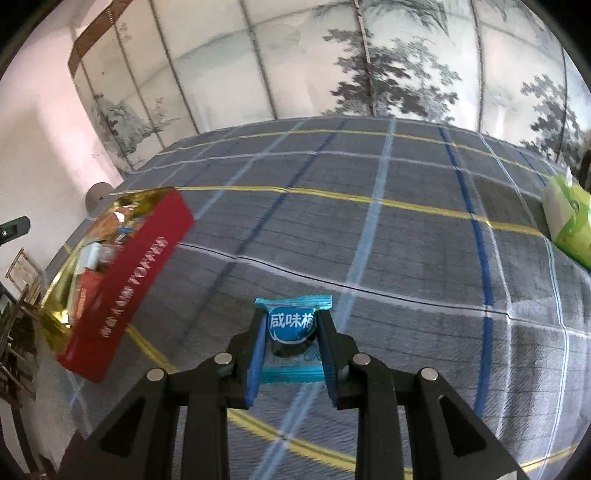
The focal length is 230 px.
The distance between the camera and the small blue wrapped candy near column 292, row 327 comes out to eleven centimetres.
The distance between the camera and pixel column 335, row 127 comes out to forty centimetres.
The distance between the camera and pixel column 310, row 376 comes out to ten centimetres.
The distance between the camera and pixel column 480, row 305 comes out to twelve centimetres.
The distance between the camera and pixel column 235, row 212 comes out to twenty-five centimetres.
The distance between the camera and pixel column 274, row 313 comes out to eleven centimetres.
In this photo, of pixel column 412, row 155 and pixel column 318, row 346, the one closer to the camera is pixel column 318, row 346.
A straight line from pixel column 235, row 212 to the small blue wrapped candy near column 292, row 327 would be eighteen centimetres long.
